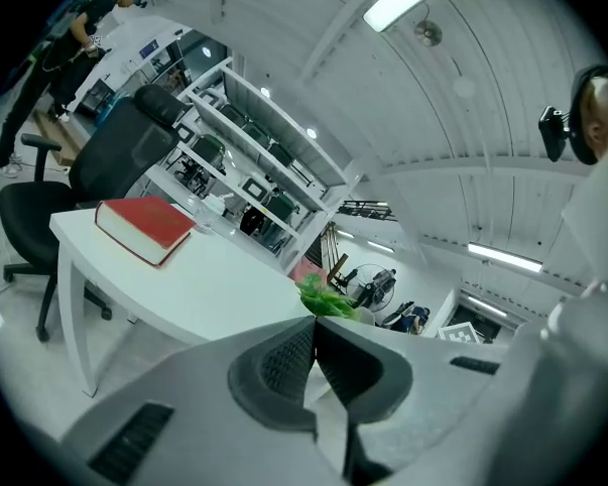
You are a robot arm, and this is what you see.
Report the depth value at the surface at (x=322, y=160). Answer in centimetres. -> 154.5 centimetres
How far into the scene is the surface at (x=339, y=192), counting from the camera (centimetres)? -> 202.6 centimetres
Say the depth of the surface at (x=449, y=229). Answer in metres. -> 2.172 metres
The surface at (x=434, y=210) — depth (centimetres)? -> 215.2 centimetres
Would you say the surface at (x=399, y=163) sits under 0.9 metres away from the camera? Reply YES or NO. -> NO
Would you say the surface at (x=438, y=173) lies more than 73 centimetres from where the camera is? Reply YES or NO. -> YES
